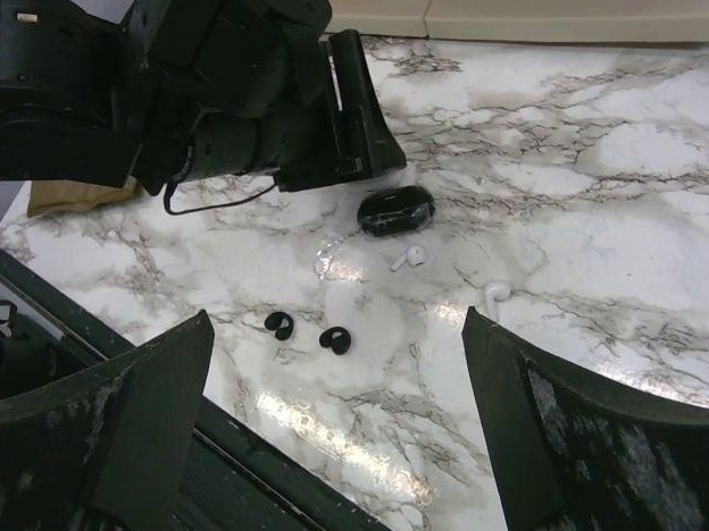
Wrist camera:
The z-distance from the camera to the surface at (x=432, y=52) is 17.1 in.
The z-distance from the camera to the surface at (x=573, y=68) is 14.7 in.
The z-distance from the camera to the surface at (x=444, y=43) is 17.0 in.
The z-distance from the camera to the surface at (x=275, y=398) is 15.1 in.
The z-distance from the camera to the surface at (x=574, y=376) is 3.6 in.
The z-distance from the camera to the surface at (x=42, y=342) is 19.6 in.
